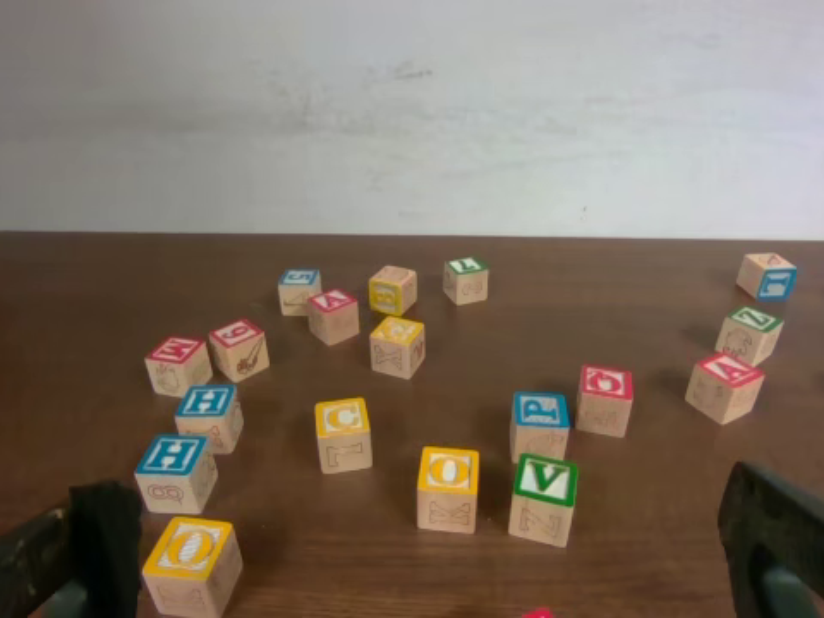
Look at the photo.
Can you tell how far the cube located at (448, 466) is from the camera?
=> 28.9 centimeters.
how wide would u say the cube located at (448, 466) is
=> 3.0 centimeters.
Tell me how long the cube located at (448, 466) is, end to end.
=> 4.2 centimeters.
